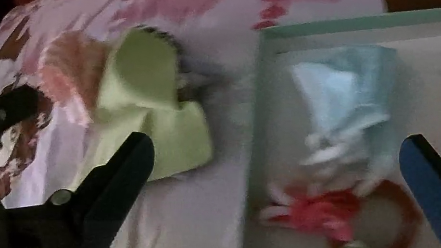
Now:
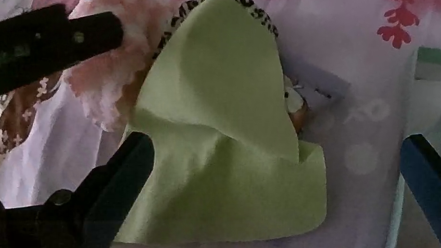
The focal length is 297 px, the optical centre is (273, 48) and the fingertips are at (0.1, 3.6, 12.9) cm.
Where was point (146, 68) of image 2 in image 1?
[101, 85]
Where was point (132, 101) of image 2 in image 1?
[94, 105]
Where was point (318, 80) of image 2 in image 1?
[205, 68]
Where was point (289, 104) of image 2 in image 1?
[178, 84]
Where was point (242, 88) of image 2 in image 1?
[148, 79]
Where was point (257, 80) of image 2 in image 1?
[160, 75]
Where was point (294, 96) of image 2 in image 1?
[183, 79]
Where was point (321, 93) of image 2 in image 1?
[204, 75]
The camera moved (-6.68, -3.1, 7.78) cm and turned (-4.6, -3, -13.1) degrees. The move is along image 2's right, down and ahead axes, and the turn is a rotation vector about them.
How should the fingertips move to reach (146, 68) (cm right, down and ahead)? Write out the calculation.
Match in image 1: (101, 85)
Lens distortion: too large to triangulate
Estimated depth ≈ 14.9 cm
Right of the camera ≈ -6.8 cm
Down from the camera ≈ 1.1 cm
From the fingertips = (right, down, depth) - fingertips = (-6.8, 1.1, 14.9) - (0.1, 3.6, 12.9) = (-6.9, -2.5, 2.0) cm
Is that point where the fingertips would close? no
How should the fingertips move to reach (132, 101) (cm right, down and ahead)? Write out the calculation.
Match in image 1: (94, 105)
Lens distortion: noticeable, but triangulation still works here
Corrected for the turn = (94, 105) rotated by (4.6, 3, 13.1) degrees = (110, 41)
Parallax in y = 41 - 101 = -60 px
Pixels from centre = 41 - 48 = -7 px
Depth = (focal length · move down - pixels from centre · move ahead) / parallax = (297 · (-3.1) - (-7) · 7.78) / (-60) = (-920.7 - (-54.46)) / (-60) = -866.24 / (-60) = 14.4 cm
Right of the camera ≈ -7.6 cm
Down from the camera ≈ 2.8 cm
From the fingertips = (right, down, depth) - fingertips = (-7.6, 2.8, 14.4) - (0.1, 3.6, 12.9) = (-7.7, -0.8, 1.5) cm
Is that point where the fingertips would close? no
